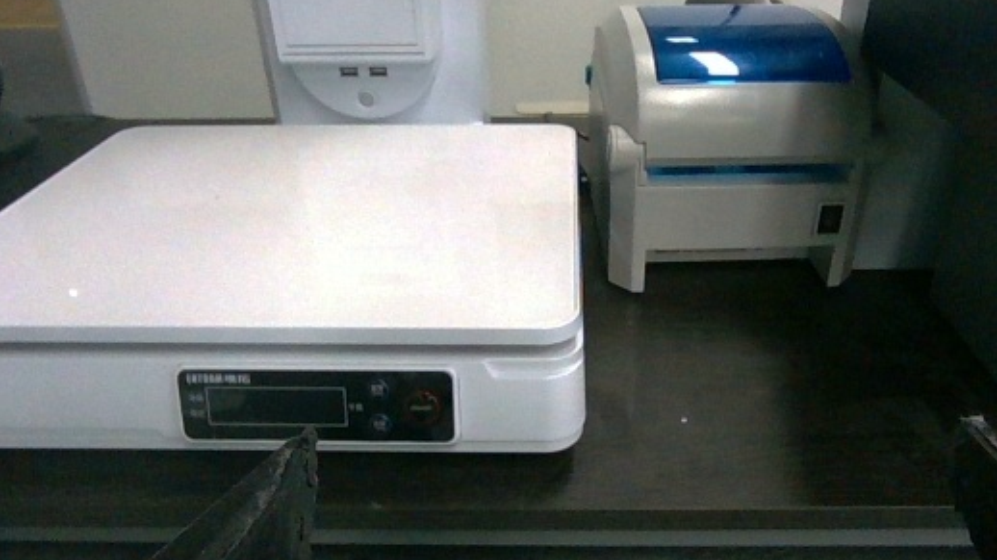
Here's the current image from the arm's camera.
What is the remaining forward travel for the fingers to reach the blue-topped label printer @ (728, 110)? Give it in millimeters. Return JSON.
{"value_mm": 414}
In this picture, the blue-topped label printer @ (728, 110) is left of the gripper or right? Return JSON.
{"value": "right"}
